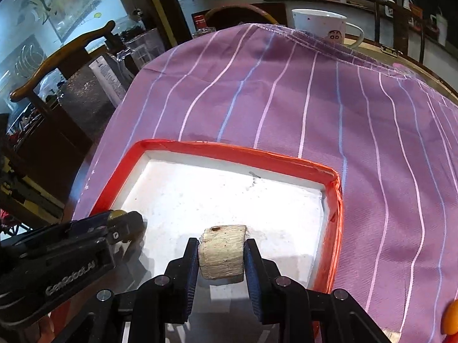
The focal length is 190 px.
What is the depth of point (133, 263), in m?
0.155
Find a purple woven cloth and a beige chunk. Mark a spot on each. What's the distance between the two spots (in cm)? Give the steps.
Purple woven cloth: at (274, 88), depth ≈ 20.0 cm
Beige chunk: at (221, 245), depth ≈ 10.9 cm
Difference in the image plane ≈ 16.7 cm
Depth difference = 20.0 - 10.9 = 9.1 cm
Straight-line distance = √(difference in the image plane² + depth difference²) = √(16.7² + 9.1²) = 19.0 cm
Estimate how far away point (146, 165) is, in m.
0.212
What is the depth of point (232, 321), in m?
0.114
